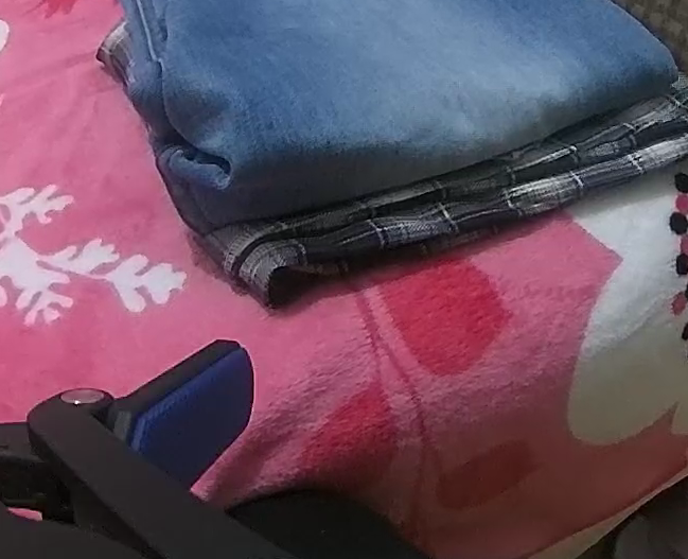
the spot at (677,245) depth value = 333 mm
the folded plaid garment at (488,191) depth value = 316 mm
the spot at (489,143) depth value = 306 mm
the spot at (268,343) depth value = 289 mm
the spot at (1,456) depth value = 88 mm
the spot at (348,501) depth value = 287 mm
